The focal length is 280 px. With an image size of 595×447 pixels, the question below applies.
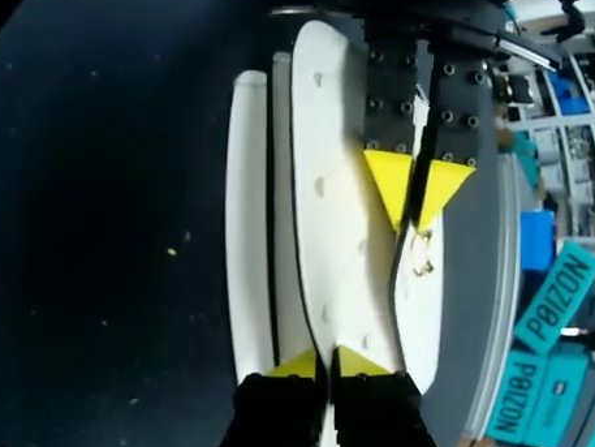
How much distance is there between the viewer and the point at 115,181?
100mm

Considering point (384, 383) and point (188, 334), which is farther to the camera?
point (188, 334)

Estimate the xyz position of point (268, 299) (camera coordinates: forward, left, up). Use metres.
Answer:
(0.139, 0.015, -0.039)

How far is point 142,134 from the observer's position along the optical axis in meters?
0.108

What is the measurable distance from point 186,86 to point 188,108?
13 mm

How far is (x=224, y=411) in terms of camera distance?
0.394 ft

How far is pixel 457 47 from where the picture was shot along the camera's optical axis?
0.286 ft

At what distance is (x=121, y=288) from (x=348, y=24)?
0.251 m

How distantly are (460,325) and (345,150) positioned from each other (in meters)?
0.318

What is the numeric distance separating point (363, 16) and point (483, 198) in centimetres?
39.7

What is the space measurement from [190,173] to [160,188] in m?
0.016

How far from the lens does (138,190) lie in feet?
0.351

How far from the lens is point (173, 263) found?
0.378ft

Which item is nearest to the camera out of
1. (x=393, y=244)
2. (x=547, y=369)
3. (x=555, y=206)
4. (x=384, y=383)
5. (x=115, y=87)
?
(x=384, y=383)

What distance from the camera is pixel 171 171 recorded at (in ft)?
0.381

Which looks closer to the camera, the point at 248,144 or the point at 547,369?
the point at 248,144

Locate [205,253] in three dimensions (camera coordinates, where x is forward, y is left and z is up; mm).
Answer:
(124, 44, -13)

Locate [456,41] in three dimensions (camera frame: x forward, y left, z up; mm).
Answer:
(82, -62, 78)

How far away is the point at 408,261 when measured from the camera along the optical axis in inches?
5.13

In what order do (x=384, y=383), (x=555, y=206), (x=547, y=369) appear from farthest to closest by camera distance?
1. (x=555, y=206)
2. (x=547, y=369)
3. (x=384, y=383)

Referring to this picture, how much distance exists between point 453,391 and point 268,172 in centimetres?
40.4

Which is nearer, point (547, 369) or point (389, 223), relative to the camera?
point (389, 223)

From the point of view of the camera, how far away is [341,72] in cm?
12.0
